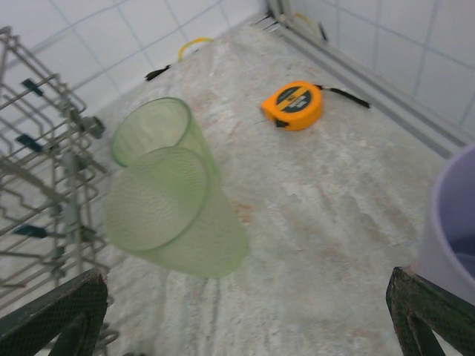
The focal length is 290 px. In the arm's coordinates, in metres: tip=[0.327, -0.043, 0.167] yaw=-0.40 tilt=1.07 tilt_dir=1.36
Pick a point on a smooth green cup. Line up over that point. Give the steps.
Smooth green cup: at (171, 216)
Spot straight below the gripper: (312, 332)
Error right in the image ≈ -0.073 m
Error up in the image ≈ 0.062 m
Image right, in the arm's axes = (cos(yaw), sin(yaw)) = (cos(-0.40), sin(-0.40)) = (0.921, -0.389)
Image up, in the arm's axes = (-sin(yaw), cos(yaw)) = (0.389, 0.921)
Move = error right * image right + error up * image up = -0.073 * (0.921, -0.389) + 0.062 * (0.389, 0.921) = (-0.043, 0.085) m
Goal = tip + move = (0.327, -0.043) + (-0.043, 0.085) = (0.284, 0.042) m
Distance to move = sqrt((-0.043)^2 + 0.085^2) = 0.095 m
Lined up before moving (within 0.02 m)? 0.095 >= 0.02, so no
